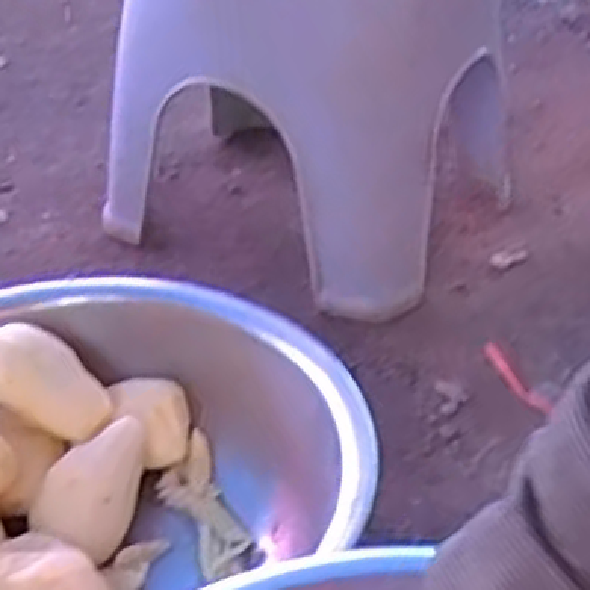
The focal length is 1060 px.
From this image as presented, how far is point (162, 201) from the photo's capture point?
1.15 meters

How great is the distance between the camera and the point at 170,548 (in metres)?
0.70

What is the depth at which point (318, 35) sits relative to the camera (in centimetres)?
87.7

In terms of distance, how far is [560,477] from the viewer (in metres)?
0.38

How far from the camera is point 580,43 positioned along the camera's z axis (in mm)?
1506

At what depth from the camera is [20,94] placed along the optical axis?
1.46 meters

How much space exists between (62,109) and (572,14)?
2.375 ft

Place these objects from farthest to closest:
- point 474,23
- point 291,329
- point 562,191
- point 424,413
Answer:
point 562,191
point 474,23
point 424,413
point 291,329

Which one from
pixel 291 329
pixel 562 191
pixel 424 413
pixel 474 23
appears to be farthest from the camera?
pixel 562 191

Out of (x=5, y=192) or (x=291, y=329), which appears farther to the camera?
(x=5, y=192)

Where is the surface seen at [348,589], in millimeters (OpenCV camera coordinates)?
(26, 141, 503)

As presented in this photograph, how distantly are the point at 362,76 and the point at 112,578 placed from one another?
1.494 ft

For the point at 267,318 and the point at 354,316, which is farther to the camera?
the point at 354,316

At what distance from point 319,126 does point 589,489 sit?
560 millimetres

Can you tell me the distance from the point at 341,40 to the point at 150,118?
18.6cm

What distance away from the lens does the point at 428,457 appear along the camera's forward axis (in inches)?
31.75

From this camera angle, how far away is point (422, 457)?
805 millimetres

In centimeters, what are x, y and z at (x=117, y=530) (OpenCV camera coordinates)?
(-11.7, 15.5, 68.6)

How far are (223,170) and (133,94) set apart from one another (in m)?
0.29

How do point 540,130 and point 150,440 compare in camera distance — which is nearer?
point 150,440

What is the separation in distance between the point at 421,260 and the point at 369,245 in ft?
0.25

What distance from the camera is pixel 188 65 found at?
0.93 metres

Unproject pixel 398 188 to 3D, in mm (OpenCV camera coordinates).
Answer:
(86, -88, 920)
